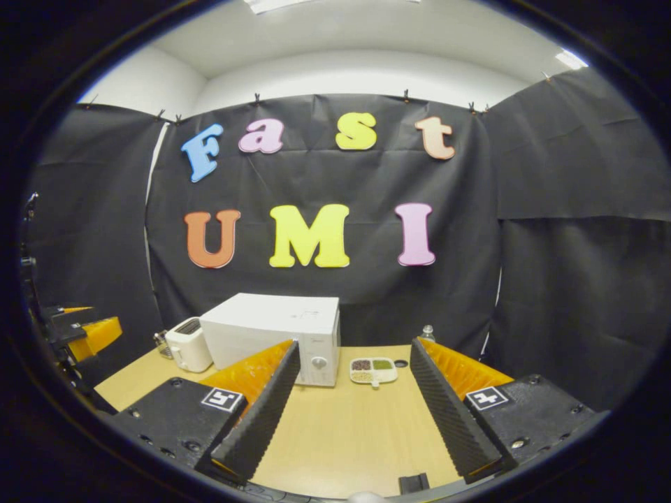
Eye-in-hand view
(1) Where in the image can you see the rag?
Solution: no rag in this image
